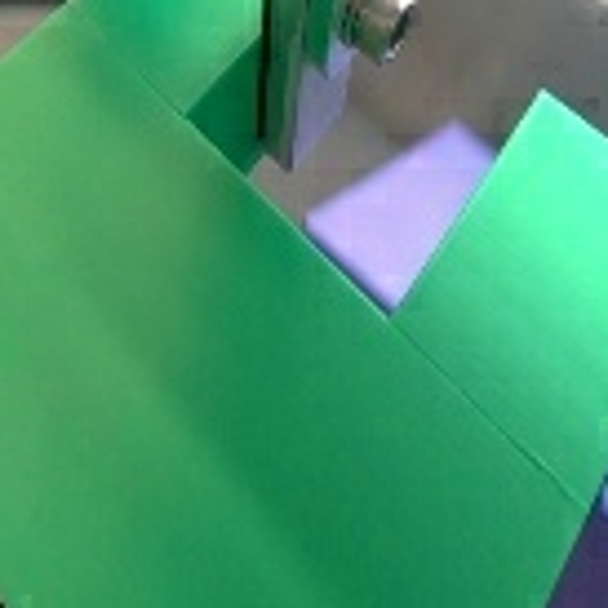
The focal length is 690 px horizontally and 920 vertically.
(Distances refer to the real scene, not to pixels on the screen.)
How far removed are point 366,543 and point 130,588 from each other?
0.095 feet

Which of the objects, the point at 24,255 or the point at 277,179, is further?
the point at 277,179

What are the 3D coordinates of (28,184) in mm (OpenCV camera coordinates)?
(-42, -14, 101)

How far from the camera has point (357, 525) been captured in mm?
90

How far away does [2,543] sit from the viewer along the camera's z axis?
0.274 feet

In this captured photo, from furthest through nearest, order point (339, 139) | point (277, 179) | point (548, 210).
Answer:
point (339, 139), point (277, 179), point (548, 210)

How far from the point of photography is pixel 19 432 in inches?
3.47

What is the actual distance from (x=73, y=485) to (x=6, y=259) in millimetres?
28

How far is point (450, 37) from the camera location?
540 millimetres

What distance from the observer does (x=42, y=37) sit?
11.2cm

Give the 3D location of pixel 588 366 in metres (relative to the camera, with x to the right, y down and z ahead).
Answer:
(0.038, 0.006, 0.102)

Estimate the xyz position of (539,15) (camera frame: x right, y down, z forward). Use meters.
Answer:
(0.169, -0.157, 0.516)

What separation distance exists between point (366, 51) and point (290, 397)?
50 millimetres

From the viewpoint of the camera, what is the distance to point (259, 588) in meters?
0.086

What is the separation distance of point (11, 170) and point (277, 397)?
49 mm

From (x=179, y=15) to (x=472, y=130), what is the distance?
0.456m

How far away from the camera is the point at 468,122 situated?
21.46 inches

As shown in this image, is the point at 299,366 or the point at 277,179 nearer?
the point at 299,366

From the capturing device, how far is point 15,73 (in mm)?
109

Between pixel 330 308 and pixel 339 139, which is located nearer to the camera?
pixel 330 308

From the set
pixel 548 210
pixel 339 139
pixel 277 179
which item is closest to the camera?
pixel 548 210

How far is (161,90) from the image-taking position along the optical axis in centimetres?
11.1

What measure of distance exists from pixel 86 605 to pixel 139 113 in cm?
5.7
